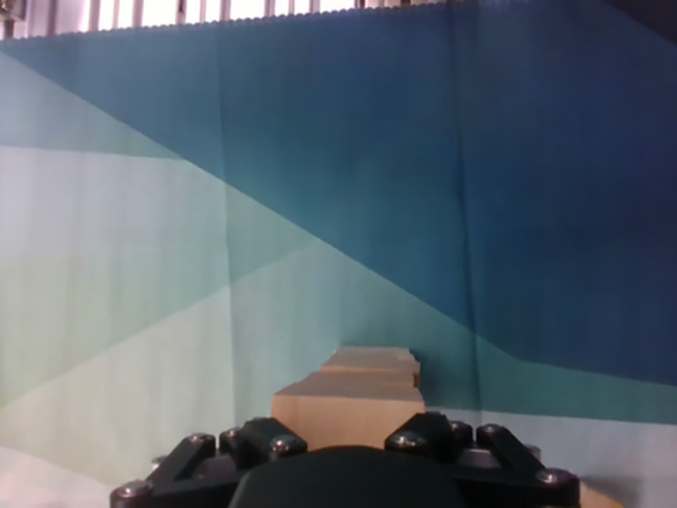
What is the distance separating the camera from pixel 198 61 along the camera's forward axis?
0.567 meters

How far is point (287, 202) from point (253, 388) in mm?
161

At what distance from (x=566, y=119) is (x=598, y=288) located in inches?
5.71

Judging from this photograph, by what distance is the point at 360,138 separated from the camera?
549mm

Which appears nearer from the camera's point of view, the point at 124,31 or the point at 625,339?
the point at 625,339

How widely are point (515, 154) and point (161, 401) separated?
0.366 m

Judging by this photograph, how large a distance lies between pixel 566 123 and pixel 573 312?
159 mm

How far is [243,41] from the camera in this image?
1.853 feet

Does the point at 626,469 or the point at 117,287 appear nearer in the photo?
the point at 626,469

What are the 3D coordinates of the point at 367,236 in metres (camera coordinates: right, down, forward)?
(0.025, -0.015, 0.543)

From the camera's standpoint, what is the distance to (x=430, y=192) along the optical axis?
1.774 feet

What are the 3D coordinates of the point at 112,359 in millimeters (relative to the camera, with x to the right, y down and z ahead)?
(-194, 90, 555)

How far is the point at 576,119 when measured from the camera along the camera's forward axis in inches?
21.03

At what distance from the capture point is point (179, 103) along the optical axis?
56.6cm

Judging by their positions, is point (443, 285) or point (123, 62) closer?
point (443, 285)

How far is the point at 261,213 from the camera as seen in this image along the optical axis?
553mm

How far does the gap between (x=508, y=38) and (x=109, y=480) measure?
0.506 metres

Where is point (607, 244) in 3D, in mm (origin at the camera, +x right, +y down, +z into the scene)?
(223, -8, 524)

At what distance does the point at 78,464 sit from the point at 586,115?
52.1 centimetres

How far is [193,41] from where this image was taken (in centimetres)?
56.9

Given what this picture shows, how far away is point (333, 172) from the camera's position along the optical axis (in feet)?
1.803
